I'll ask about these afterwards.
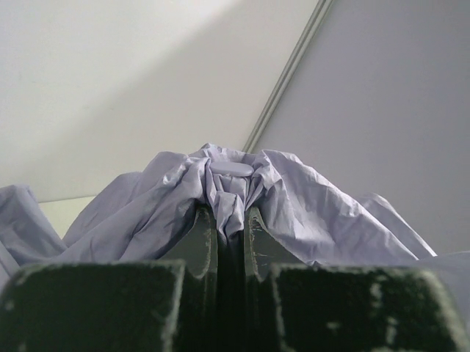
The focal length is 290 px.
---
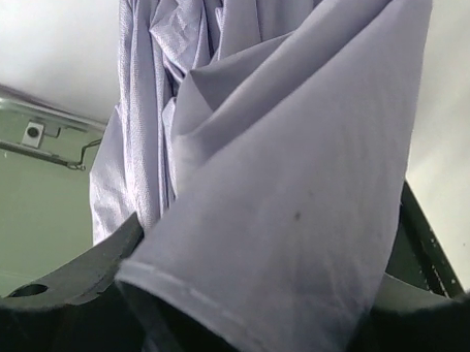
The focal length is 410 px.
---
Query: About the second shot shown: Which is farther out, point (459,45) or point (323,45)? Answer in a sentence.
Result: I think point (459,45).
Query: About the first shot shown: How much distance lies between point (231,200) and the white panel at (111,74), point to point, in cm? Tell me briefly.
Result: Roughly 51.9 cm.
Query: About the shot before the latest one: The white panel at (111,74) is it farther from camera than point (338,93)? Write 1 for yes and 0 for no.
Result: 0
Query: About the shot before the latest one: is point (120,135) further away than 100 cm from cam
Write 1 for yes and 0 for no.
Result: 0
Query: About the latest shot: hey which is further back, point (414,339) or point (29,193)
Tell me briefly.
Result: Point (29,193), by depth.
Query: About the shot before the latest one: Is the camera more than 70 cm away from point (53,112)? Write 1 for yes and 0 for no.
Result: 0
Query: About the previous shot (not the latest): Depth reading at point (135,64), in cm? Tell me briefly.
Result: 56.0 cm, roughly.
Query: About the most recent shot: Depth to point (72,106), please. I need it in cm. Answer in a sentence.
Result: That's 89.4 cm.
